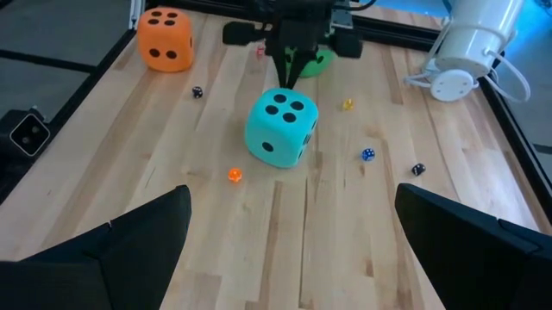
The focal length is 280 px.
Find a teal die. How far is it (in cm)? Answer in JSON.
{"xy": [280, 125], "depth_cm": 34.8}
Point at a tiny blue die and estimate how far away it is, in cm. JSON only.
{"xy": [368, 154], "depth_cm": 42.6}
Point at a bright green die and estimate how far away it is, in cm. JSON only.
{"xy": [323, 63], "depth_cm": 52.7}
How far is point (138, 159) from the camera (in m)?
0.39
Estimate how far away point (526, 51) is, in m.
2.59
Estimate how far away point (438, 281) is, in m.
0.09
